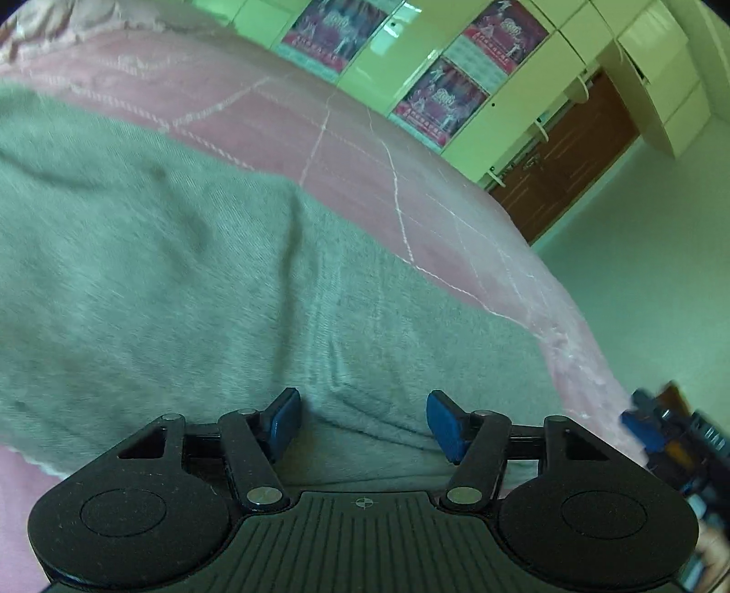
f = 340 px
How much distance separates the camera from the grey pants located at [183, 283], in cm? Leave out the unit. 13.6
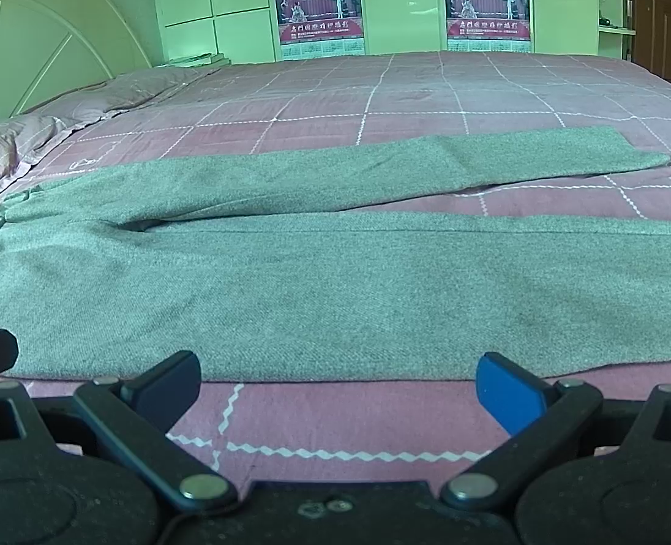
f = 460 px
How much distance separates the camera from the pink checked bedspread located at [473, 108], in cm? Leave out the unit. 67.7
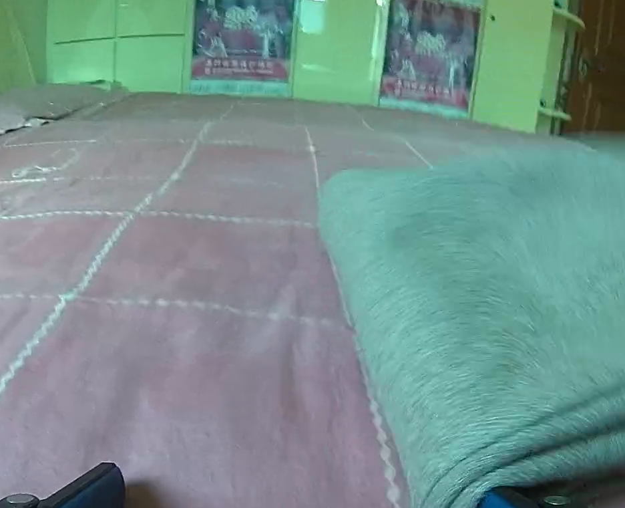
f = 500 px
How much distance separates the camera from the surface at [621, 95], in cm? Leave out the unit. 247.1
